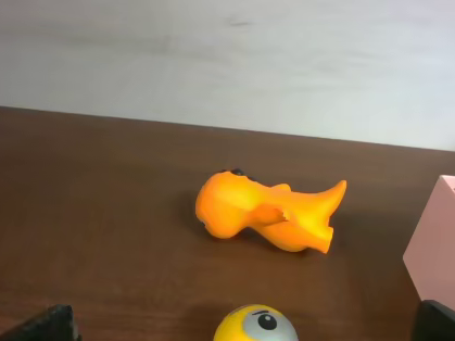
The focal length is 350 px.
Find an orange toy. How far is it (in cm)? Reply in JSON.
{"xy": [287, 215], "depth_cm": 32.2}
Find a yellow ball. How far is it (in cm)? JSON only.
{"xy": [255, 338], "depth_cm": 22.0}
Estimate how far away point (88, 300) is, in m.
0.291
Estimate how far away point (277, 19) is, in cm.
52.6
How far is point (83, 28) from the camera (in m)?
0.544
